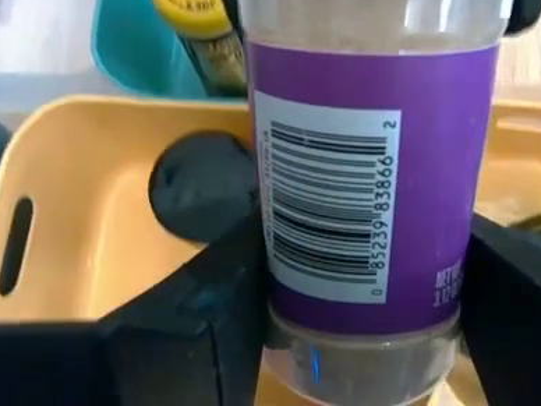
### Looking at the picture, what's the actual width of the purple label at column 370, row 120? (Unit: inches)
1.4 inches

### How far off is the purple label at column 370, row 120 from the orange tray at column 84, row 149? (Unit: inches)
8.8 inches

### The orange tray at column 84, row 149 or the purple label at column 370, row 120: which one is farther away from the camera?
the orange tray

